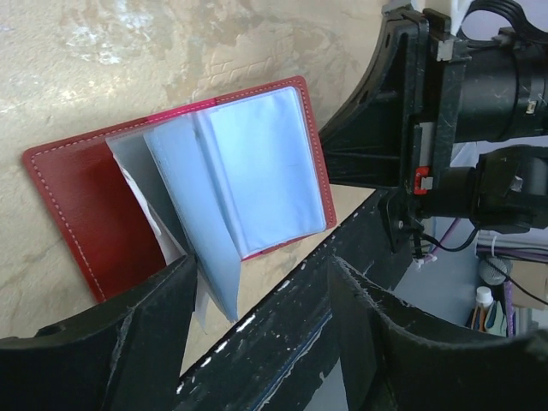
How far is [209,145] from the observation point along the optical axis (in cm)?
17.9

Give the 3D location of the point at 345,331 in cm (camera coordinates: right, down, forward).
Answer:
(2.2, 4.2, 11.3)

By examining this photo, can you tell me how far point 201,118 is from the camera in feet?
0.584

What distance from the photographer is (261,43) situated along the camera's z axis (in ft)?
0.749

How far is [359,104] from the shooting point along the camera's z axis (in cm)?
20.1

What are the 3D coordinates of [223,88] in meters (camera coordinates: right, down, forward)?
(-0.035, -0.074, 0.207)

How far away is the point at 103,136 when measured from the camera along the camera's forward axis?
154 mm

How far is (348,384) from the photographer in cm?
10.8

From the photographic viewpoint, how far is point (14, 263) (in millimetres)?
136

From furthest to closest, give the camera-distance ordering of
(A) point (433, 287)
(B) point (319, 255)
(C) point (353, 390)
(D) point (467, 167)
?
(A) point (433, 287) > (D) point (467, 167) > (B) point (319, 255) > (C) point (353, 390)

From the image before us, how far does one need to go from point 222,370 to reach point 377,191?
0.238m

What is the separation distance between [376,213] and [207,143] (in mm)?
234

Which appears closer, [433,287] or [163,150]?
[163,150]

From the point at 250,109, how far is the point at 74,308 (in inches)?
5.30

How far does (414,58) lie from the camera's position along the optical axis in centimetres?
17.5

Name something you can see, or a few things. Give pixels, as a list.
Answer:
- clear pockets (256,171)

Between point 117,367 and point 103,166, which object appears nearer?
point 117,367

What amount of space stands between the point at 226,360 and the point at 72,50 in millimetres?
194
